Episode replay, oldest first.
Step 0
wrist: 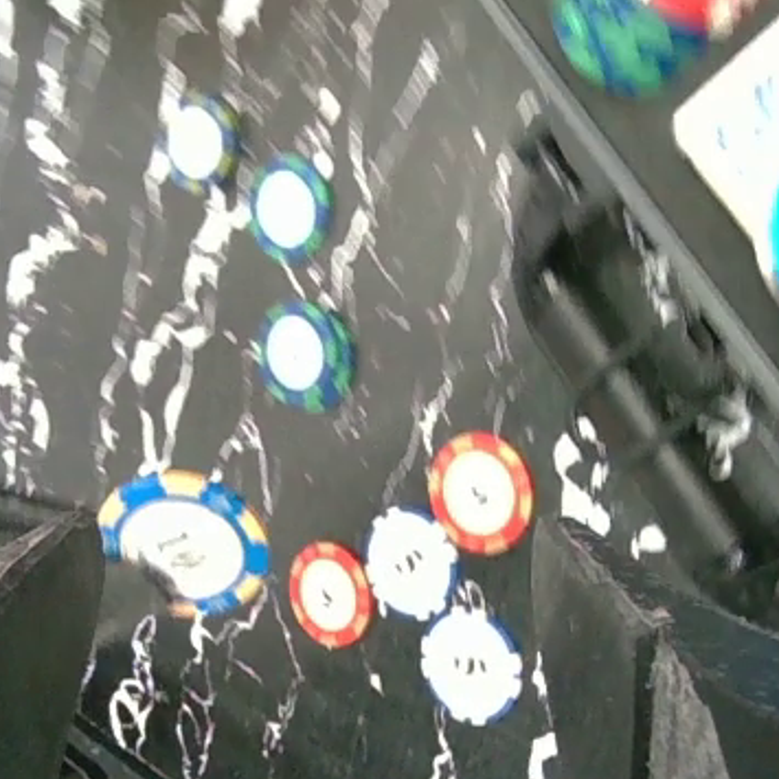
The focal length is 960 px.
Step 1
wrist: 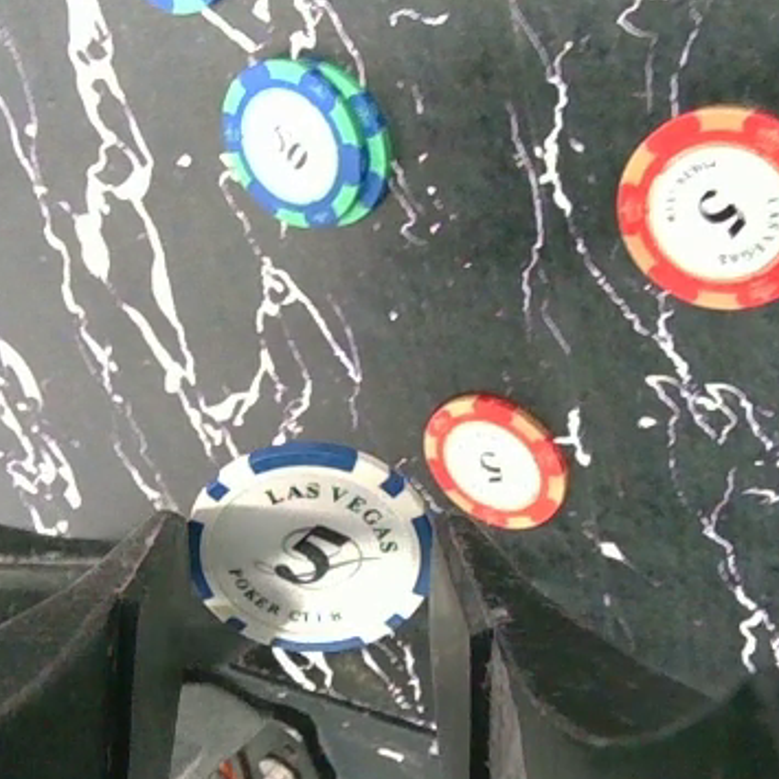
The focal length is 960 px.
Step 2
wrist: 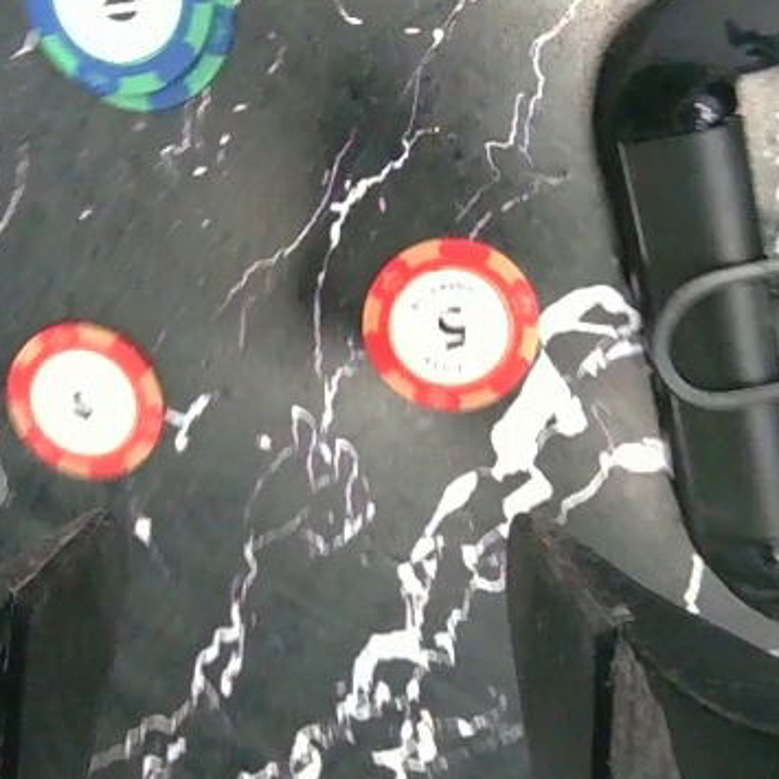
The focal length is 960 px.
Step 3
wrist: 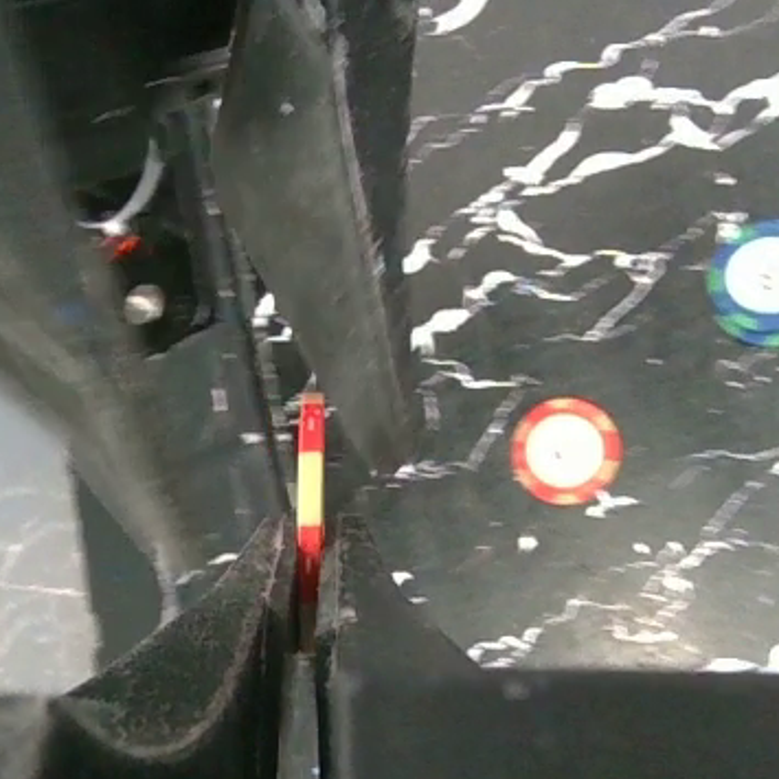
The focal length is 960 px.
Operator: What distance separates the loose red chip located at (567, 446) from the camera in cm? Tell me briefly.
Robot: Around 35.6 centimetres.
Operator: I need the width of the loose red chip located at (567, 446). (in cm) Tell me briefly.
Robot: Around 4.2 centimetres across.
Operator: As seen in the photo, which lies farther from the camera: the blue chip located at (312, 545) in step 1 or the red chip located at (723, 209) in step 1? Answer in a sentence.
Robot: That's the red chip.
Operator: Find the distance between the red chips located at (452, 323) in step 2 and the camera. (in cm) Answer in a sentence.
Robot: The depth is 21.4 centimetres.
